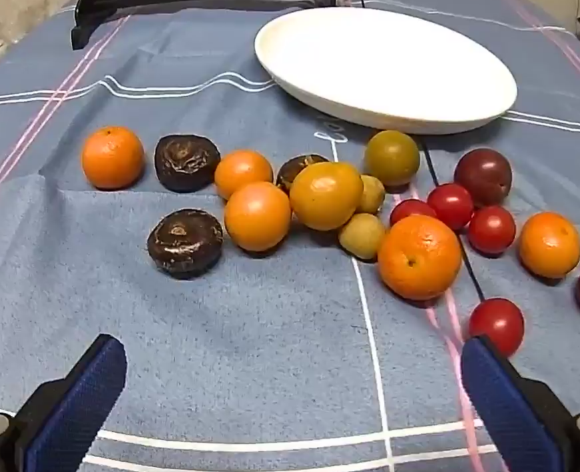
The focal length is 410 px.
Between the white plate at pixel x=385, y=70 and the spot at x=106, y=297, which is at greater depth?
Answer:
The white plate at pixel x=385, y=70
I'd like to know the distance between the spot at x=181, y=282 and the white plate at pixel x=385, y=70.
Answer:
0.299m
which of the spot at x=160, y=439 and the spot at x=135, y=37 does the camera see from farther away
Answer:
The spot at x=135, y=37
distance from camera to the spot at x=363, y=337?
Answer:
0.198m
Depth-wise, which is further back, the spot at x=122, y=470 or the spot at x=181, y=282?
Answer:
The spot at x=181, y=282
